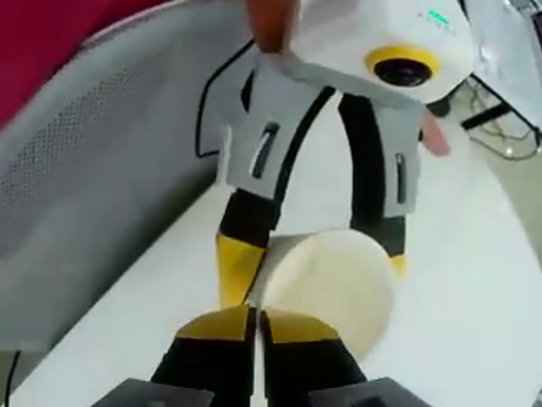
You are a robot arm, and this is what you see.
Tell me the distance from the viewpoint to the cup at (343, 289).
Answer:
about 138mm
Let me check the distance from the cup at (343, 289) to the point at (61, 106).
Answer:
about 217mm
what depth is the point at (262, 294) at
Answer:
about 133mm
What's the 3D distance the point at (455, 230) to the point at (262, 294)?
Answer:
about 462mm
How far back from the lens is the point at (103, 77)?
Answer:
about 189mm
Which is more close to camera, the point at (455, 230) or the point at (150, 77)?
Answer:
the point at (150, 77)
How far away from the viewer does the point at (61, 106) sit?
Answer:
about 177mm
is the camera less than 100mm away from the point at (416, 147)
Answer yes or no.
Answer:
no
